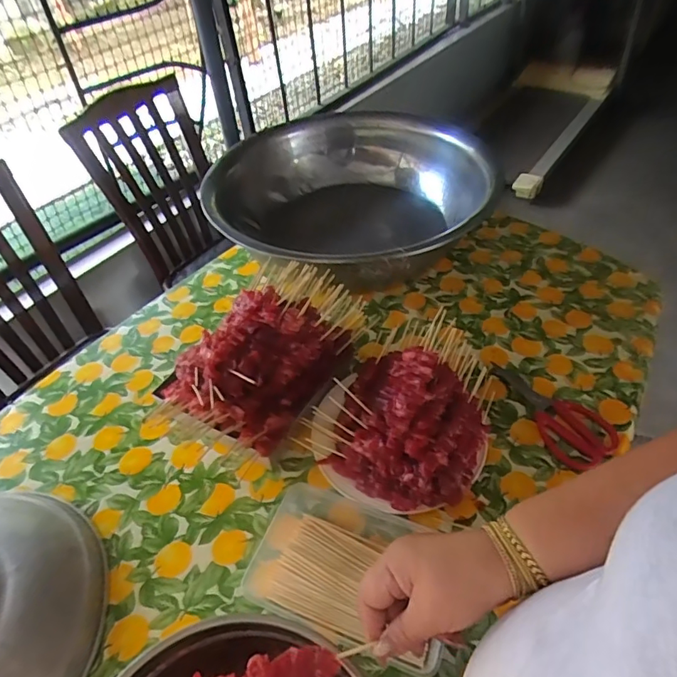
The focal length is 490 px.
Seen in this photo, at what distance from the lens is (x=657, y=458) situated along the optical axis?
0.370 m

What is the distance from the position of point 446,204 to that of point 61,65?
1.067 meters

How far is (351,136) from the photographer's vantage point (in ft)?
4.042

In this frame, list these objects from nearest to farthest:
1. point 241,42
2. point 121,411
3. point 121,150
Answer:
point 121,411
point 121,150
point 241,42

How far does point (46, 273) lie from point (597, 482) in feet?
4.432

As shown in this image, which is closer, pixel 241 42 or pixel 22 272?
pixel 22 272

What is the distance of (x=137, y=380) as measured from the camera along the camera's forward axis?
0.863 m

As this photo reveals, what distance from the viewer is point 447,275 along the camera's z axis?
1.021m

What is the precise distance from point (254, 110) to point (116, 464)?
1530 millimetres

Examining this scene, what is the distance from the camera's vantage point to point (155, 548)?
2.147 ft

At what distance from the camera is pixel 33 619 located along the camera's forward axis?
55.8 cm

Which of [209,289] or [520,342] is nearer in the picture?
[520,342]

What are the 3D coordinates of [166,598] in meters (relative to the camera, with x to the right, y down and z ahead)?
(-0.213, 0.321, 0.610)

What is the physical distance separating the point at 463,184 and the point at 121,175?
94.9 cm

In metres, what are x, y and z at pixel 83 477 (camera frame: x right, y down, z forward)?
(-0.380, 0.208, 0.736)

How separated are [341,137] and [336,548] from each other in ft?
3.209

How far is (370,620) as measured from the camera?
38.0 cm

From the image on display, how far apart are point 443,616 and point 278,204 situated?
40.59 inches

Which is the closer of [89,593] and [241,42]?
[89,593]

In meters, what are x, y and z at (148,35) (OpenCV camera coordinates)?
(-0.555, -0.884, 1.438)

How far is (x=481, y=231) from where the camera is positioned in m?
1.111

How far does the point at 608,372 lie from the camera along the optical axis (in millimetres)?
824

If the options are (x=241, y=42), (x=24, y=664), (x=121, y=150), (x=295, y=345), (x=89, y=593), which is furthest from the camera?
(x=241, y=42)
